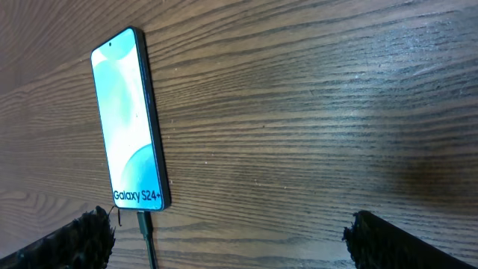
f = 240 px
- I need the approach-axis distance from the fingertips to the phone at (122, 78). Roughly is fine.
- I'd say 0.14 meters.
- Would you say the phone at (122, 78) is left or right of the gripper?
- Left for the phone at (122, 78).
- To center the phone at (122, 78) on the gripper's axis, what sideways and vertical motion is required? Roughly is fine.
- The gripper should go 0.10 meters left and 0.03 meters up.
